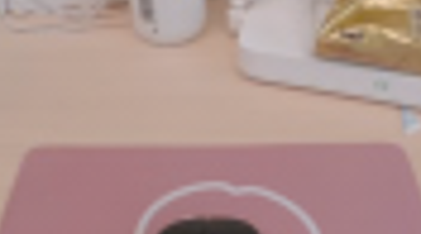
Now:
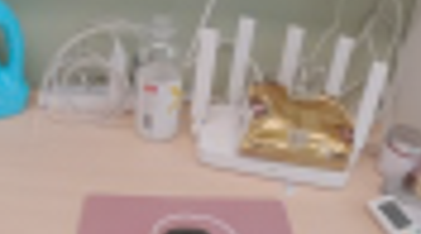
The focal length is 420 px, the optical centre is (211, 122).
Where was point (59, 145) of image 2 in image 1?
[10, 66]
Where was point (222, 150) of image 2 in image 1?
[286, 51]
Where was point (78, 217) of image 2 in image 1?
[7, 194]
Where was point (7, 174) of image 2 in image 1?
out of view
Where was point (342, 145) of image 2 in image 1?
out of view
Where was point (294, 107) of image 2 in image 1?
out of view
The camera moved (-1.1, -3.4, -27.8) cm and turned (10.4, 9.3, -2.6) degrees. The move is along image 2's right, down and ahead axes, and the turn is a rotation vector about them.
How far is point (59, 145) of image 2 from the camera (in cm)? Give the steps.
Same point in image 1: (10, 66)
Lens distortion: too large to triangulate
Estimated depth ≈ 60.0 cm
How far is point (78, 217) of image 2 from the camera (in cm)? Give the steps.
Same point in image 1: (7, 194)
Lens distortion: too large to triangulate
Estimated depth ≈ 49.0 cm
